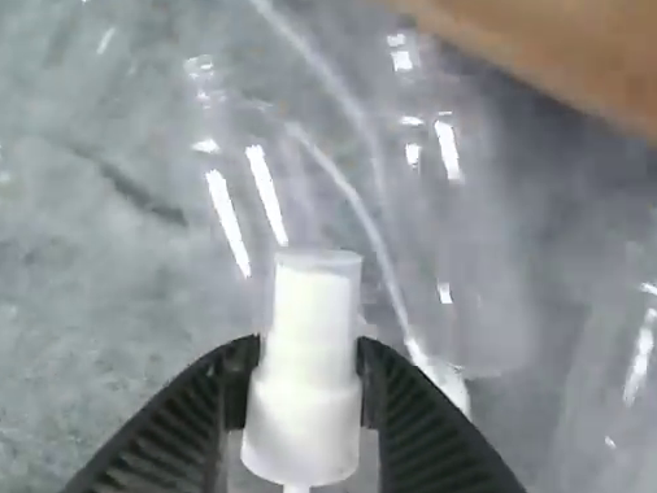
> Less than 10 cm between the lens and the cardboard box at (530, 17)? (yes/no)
No
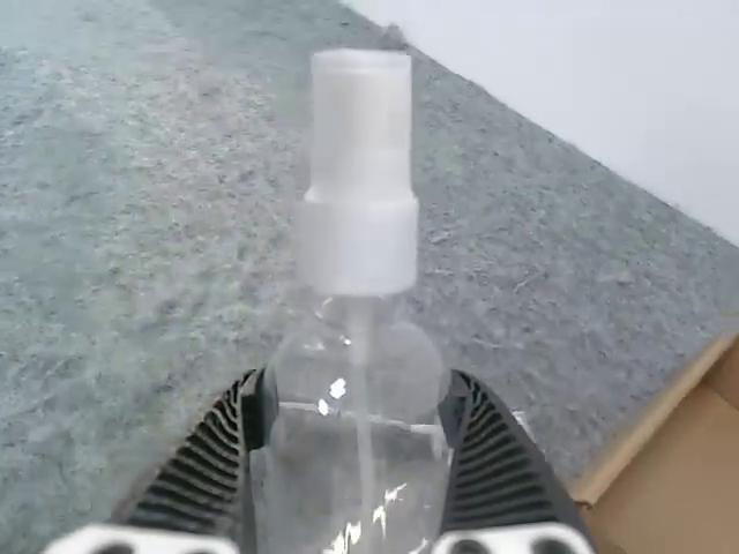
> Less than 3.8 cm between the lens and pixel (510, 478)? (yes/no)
No
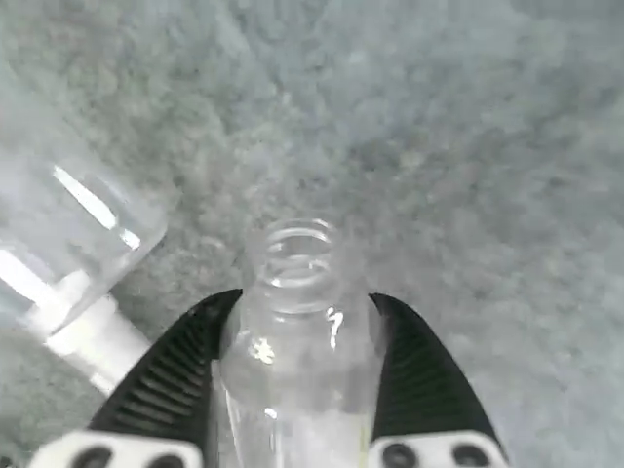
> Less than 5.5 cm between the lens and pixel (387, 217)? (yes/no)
No
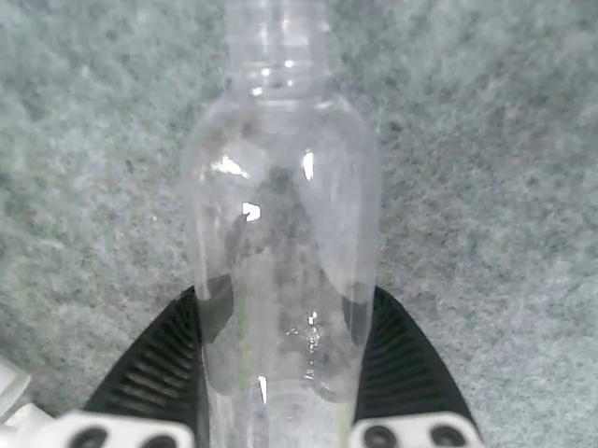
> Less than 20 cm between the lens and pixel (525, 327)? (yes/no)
Yes
